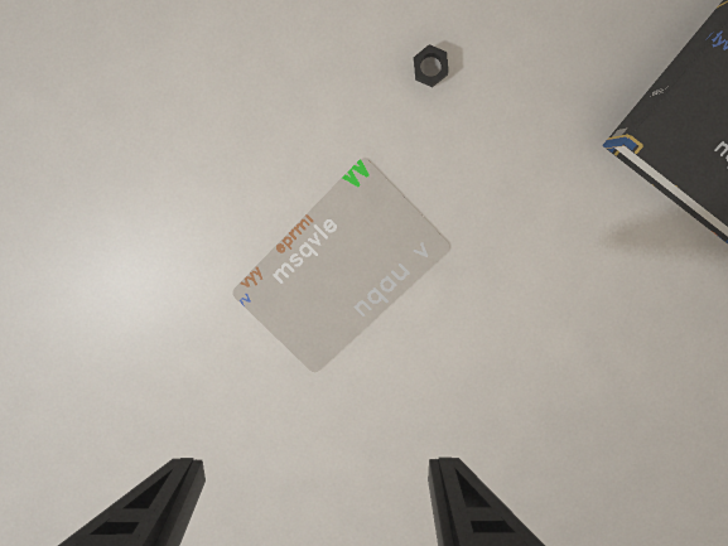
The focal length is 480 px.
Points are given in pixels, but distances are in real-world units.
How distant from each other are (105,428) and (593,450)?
0.234m

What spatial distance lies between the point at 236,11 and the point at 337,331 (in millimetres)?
139

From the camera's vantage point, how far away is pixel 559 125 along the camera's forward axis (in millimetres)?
190

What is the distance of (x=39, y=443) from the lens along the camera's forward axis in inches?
9.63

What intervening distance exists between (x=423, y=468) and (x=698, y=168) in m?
0.170

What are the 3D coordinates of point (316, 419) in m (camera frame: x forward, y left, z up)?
(0.227, 0.023, -0.069)

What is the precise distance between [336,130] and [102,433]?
187 millimetres

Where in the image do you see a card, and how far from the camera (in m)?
[341, 266], 0.209 m

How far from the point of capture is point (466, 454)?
22.3cm

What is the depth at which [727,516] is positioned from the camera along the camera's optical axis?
0.216m

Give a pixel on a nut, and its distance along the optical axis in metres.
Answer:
[437,54], 0.183 metres

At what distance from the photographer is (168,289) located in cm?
22.1

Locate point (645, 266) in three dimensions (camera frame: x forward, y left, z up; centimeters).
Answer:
(19.7, -11.8, 0.3)

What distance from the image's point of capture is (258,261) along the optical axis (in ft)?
0.701

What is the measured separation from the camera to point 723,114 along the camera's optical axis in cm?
16.6

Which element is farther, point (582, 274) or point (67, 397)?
point (67, 397)

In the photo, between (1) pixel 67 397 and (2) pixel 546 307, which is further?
(1) pixel 67 397

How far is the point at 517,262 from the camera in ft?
0.664
